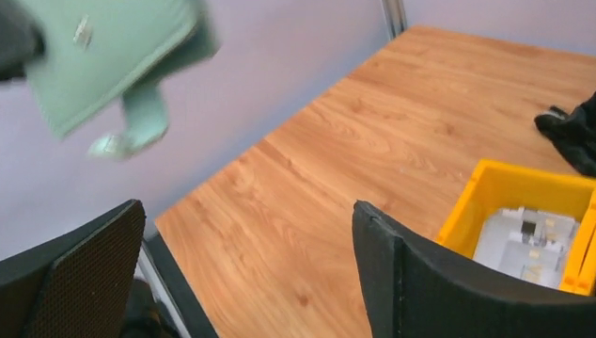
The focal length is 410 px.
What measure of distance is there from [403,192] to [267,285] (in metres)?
0.23

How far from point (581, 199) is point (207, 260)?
1.592 feet

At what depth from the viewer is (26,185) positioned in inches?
24.13

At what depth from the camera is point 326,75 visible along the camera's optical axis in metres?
0.88

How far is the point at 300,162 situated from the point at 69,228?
42.4cm

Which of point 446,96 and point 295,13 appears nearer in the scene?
point 446,96

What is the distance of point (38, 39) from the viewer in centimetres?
15.6

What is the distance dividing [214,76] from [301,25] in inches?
8.12

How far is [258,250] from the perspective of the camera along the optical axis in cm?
60.7

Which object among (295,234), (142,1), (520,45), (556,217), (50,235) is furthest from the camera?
(520,45)

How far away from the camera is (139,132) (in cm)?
15.9

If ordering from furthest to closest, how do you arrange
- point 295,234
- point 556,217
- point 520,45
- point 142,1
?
point 520,45 > point 295,234 > point 556,217 > point 142,1

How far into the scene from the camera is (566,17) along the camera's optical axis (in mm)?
660

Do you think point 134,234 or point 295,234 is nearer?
point 134,234

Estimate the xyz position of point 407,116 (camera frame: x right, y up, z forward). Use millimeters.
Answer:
(186, 91, 709)

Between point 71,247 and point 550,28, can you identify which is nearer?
point 71,247

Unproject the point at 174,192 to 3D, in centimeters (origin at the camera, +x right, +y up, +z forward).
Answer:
(-24.3, -4.6, 77.6)

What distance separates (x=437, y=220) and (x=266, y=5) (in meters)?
0.48

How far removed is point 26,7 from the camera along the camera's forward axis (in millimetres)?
158

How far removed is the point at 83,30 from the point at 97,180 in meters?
0.60

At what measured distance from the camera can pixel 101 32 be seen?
0.14 m

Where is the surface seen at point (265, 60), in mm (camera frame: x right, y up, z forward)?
(-64, 210, 779)

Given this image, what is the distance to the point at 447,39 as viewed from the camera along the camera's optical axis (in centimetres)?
82.9
